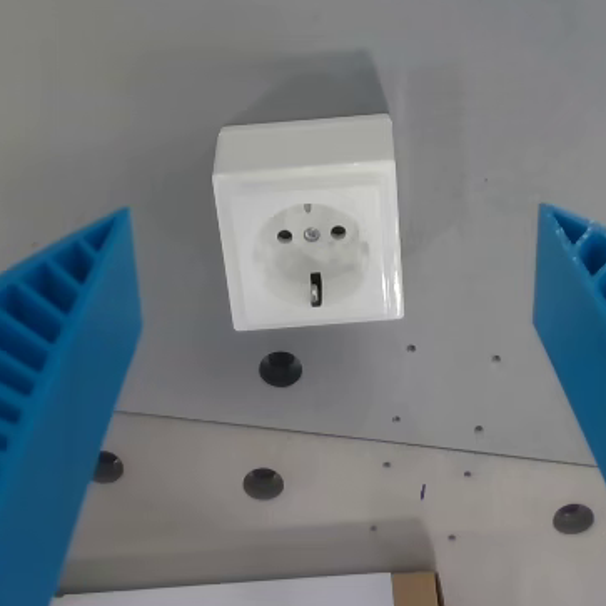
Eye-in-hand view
lens-to-white socket seen at x=306, y=191 distance: 0.335 metres
the white socket seen at x=306, y=191 width, estimated: 0.060 metres
